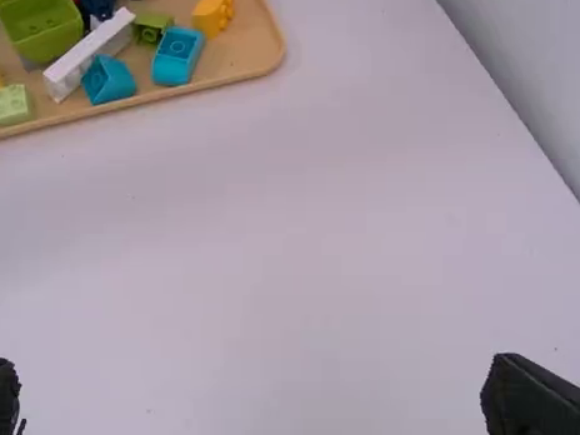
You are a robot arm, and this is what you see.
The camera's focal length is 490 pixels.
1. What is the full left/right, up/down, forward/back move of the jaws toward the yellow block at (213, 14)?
Left 38 millimeters, up 34 millimeters and forward 412 millimeters.
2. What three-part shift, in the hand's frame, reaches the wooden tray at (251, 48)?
Left 2 millimeters, up 3 millimeters and forward 418 millimeters.
